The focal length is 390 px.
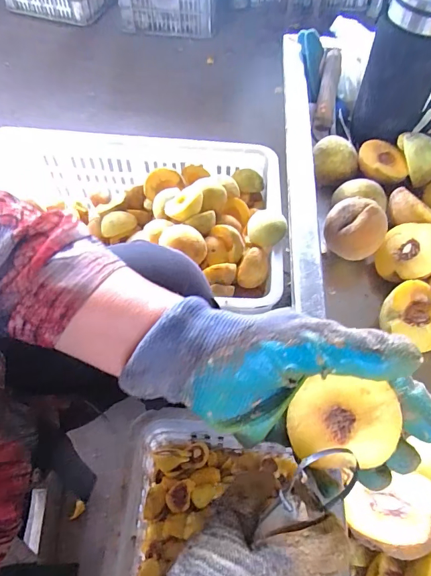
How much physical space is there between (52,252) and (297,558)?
208 mm

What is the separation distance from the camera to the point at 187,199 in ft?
2.109

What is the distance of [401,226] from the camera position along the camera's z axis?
41.3 cm

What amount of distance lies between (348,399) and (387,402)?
2.1 centimetres

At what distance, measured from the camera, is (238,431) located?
22.1cm

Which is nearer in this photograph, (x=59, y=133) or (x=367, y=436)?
(x=367, y=436)

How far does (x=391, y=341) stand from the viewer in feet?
0.640

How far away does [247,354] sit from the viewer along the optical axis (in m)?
0.202

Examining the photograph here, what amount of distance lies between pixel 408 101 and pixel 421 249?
0.204 metres

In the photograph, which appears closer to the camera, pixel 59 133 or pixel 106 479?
pixel 106 479

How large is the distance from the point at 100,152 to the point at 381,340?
2.262 ft

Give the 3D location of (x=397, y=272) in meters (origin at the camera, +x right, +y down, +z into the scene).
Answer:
(0.185, -0.015, 0.390)

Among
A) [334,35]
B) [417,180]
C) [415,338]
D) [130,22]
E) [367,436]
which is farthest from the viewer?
[130,22]

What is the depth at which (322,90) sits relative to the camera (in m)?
0.538

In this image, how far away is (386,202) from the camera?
17.55 inches

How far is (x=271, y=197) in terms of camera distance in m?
0.771

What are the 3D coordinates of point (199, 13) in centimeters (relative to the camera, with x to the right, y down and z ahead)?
(-5.5, -100.6, 152.3)

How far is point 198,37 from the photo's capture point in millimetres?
1571

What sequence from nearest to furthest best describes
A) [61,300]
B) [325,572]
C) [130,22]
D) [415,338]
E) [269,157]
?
1. [325,572]
2. [61,300]
3. [415,338]
4. [269,157]
5. [130,22]

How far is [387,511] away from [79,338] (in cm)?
23.4

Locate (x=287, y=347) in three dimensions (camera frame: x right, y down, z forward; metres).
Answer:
(0.037, 0.031, 0.198)

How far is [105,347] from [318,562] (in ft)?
0.522

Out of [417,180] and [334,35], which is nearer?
[417,180]
